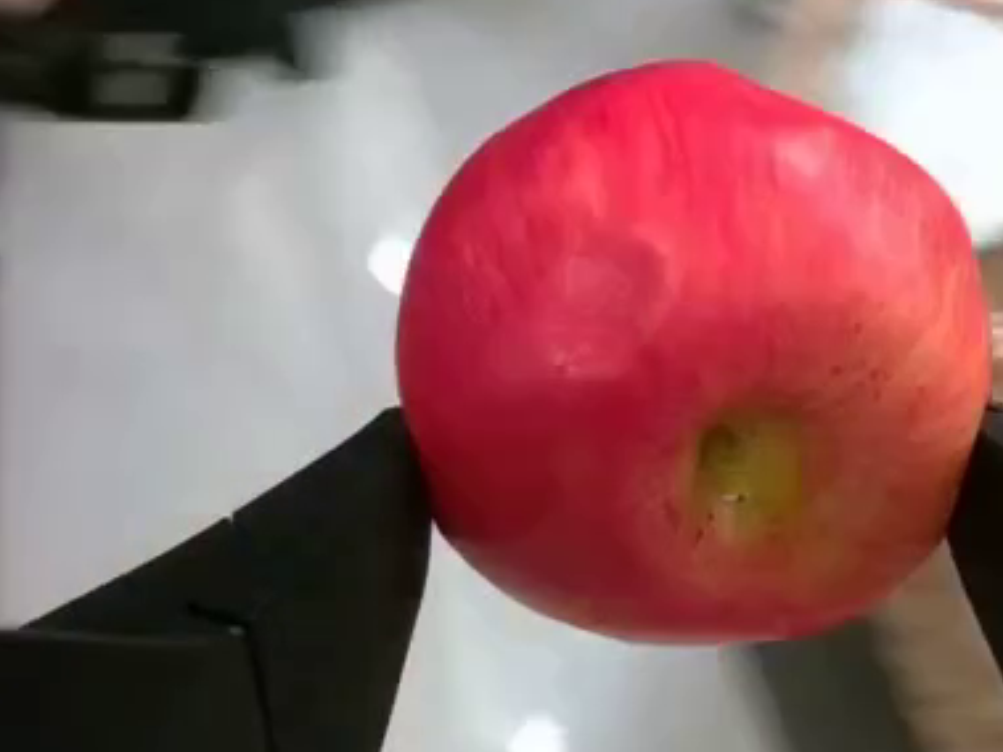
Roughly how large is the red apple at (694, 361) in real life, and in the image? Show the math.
Physical span ~ 6.1 cm
Edges: (412, 267), (966, 452)
Span in pixels = sqrt((966 - 412)**2 + (452 - 267)**2) = 584 px
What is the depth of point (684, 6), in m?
0.59
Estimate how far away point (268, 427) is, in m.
0.46
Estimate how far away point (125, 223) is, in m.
0.53
